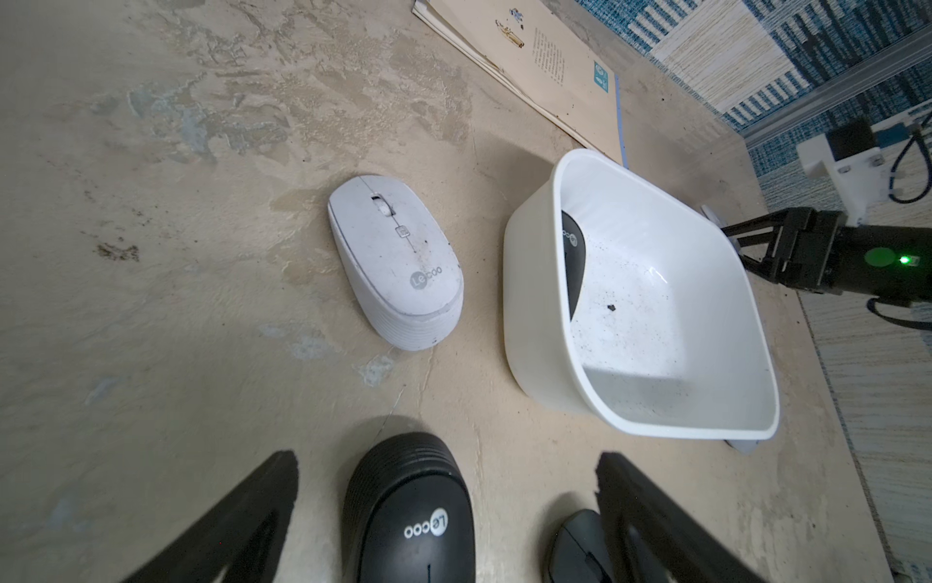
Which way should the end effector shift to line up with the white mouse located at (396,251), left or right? Pretty sure it's left.
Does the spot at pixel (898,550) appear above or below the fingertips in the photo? The spot at pixel (898,550) appears below the fingertips in the photo.
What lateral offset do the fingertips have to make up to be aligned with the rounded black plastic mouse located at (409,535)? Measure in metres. Probably 0.017 metres to the left.
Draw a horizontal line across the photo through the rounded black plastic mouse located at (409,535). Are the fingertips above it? Yes.
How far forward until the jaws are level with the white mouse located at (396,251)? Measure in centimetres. 9.3 centimetres from the fingertips.
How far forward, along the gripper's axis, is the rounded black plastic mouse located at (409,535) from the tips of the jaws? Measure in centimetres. 1.2 centimetres ahead.
